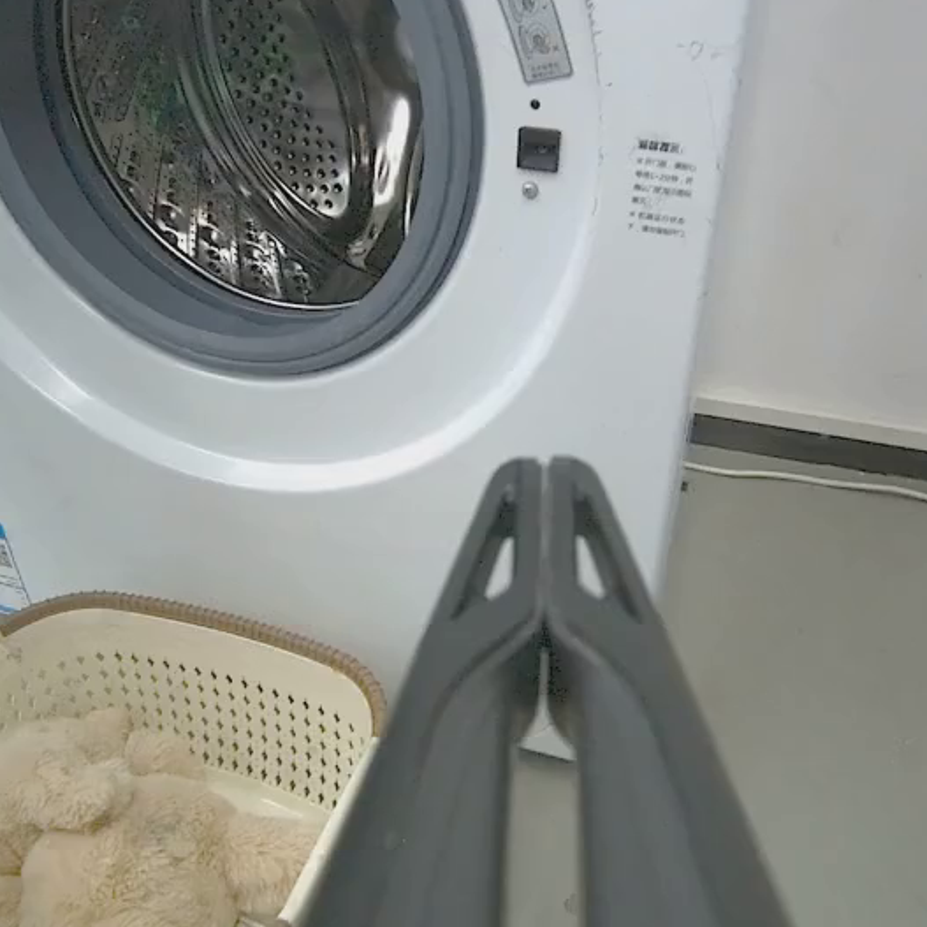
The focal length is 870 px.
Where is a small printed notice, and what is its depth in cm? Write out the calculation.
Pixel: (664, 175)
Endpoints: (660, 235), (666, 140)
Apparent size = sqrt((666 - 660)**2 + (235 - 140)**2) = 95 px
Real size ~ 4.5 cm
Distance from the camera = focal length * real size / apparent size = 870 * 4.5 / 95 = 41.2 cm
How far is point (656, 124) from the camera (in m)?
0.409
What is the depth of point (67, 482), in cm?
64.8
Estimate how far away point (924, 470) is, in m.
1.038
